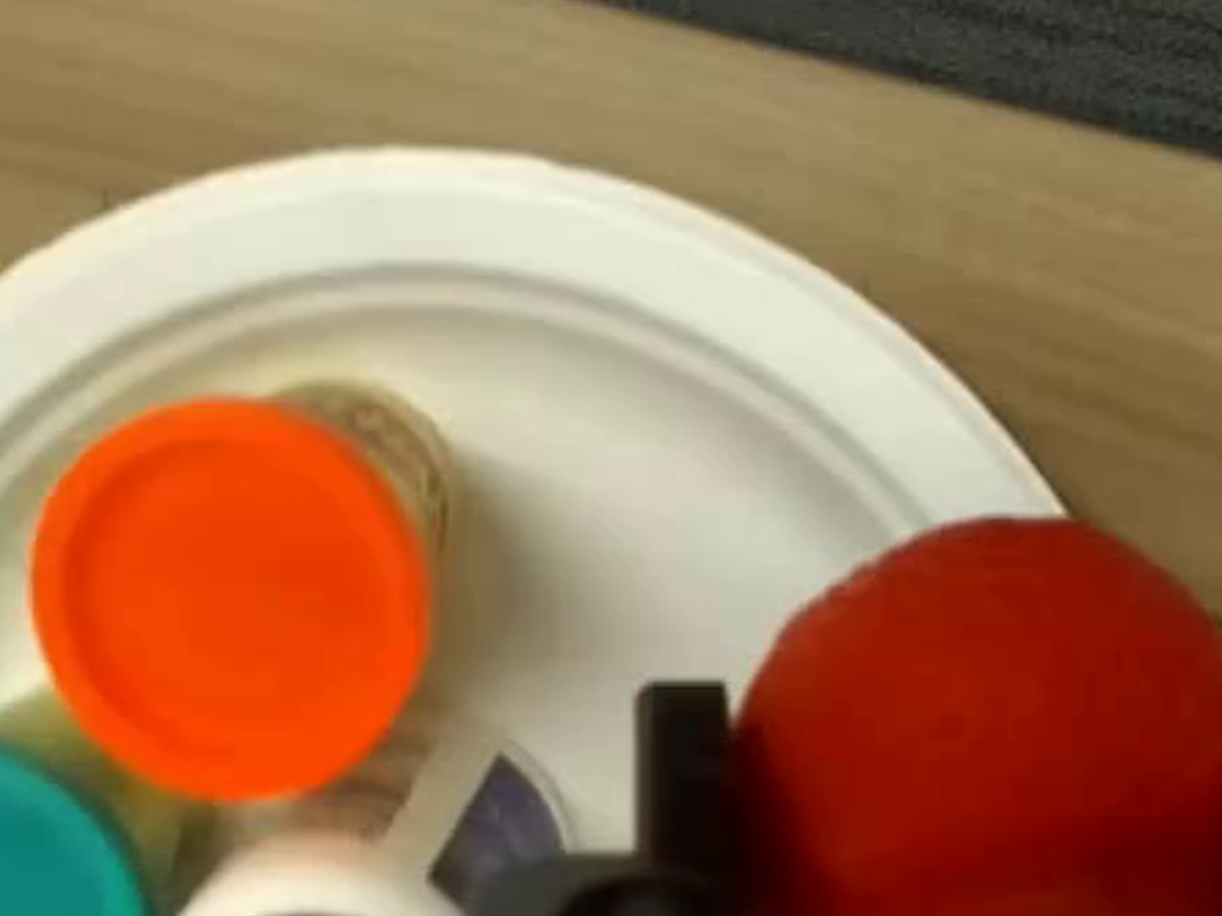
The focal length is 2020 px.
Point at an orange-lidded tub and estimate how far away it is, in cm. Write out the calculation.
Location: (233, 600)
Opposite edges: (226, 397), (238, 800)
Span in pixels = sqrt((238 - 226)^2 + (800 - 397)^2) = 403 px
True span ≈ 5.2 cm
Depth = focal length * true span / span in pixels = 2020 * 5.2 / 403 = 26.1 cm
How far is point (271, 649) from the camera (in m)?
0.253
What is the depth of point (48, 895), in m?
0.268
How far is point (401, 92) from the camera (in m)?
0.292
